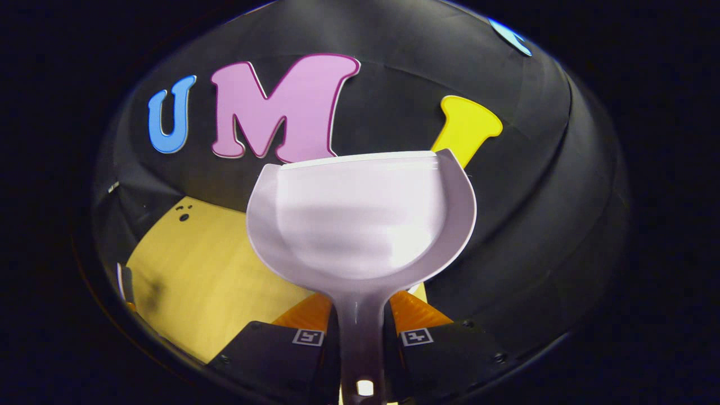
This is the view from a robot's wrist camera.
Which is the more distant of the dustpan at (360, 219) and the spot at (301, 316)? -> the dustpan at (360, 219)
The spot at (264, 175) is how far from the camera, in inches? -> 6.9 inches
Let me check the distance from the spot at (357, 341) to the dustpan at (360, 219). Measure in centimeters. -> 12.1 centimeters
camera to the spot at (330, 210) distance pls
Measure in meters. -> 0.177 meters
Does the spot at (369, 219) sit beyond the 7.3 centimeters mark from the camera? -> yes
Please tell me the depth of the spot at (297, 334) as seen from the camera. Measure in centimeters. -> 6.3 centimeters
